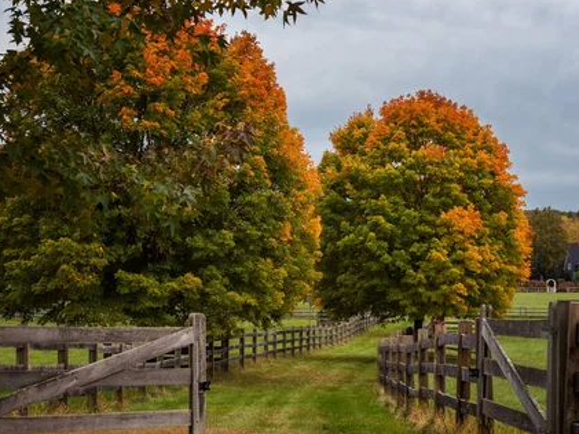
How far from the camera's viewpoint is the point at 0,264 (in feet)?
78.7

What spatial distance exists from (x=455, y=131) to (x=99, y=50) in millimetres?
32852

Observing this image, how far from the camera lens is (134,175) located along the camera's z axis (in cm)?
764

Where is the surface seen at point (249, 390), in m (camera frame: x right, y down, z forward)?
(-1.14, 4.98, 24.66)

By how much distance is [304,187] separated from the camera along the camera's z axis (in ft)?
93.0

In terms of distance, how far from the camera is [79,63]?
7.96m

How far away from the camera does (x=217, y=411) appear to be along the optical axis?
1837 cm

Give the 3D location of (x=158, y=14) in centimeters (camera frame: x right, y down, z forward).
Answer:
(-120, -186, 798)

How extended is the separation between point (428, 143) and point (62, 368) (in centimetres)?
2858

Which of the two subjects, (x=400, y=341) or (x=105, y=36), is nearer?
(x=105, y=36)

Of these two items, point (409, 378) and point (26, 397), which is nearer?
point (26, 397)

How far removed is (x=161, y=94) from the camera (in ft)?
73.5

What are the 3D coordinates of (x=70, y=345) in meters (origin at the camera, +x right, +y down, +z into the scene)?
(-3.47, 2.04, 13.72)

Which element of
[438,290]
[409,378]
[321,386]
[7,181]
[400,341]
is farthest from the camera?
[438,290]

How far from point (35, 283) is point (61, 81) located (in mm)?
14034

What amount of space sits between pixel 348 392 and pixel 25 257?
950 centimetres

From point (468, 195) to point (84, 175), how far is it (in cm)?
3309

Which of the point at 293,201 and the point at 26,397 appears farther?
the point at 293,201

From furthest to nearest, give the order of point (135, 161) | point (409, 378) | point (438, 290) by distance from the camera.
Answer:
point (438, 290) > point (409, 378) > point (135, 161)

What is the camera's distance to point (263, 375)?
30116 mm

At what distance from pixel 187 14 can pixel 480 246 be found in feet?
99.6

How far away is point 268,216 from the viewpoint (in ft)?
83.3

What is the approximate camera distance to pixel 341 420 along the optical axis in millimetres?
15992
